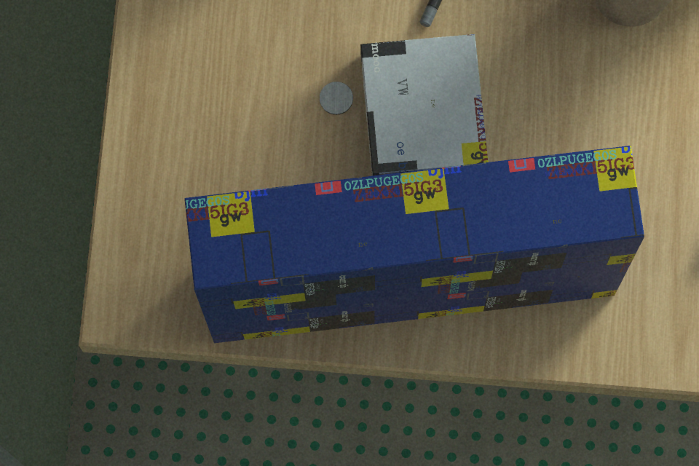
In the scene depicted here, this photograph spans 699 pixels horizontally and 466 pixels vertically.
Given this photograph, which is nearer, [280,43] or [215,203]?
[215,203]

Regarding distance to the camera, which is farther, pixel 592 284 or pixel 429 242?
pixel 592 284

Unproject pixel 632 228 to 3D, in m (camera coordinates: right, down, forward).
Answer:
(0.162, -0.002, 1.404)

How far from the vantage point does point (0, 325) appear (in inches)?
79.53

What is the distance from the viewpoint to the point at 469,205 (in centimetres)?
140.8

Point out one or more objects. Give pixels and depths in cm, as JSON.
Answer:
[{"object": "box", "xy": [423, 104], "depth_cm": 158.1}]

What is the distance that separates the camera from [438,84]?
1.583 meters

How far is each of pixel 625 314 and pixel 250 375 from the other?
966mm

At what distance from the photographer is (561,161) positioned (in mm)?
1413

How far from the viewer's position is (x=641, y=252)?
62.43 inches

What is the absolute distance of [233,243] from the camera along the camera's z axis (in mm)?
1404

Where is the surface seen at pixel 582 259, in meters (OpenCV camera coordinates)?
(0.138, 0.016, 1.448)

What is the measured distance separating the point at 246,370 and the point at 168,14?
3.022 feet

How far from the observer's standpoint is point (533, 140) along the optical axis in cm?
160.2

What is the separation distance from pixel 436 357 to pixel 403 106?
0.535 ft

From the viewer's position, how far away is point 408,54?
1.588 metres

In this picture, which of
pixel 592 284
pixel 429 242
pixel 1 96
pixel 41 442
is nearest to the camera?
pixel 429 242

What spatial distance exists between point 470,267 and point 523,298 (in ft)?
0.412
